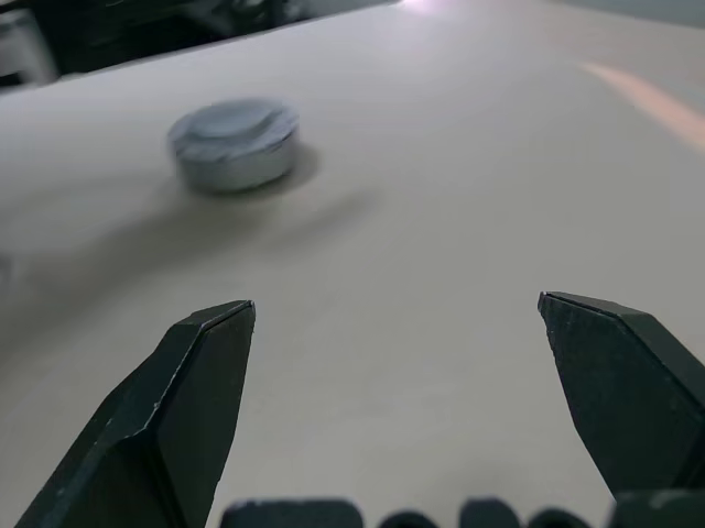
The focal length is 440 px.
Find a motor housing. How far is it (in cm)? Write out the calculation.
Location: (237, 167)
Endpoints: (176, 161), (296, 129)
Apparent size = √((296 - 176)² + (161 - 129)²) = 124 px
Actual size ≈ 8.3 cm
Depth = focal length · actual size / apparent size = 440 · 8.3 / 124 = 29.5 cm
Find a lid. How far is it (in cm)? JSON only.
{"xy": [232, 120], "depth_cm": 29.5}
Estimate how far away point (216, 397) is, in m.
0.077
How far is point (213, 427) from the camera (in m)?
0.074
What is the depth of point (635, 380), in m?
0.070
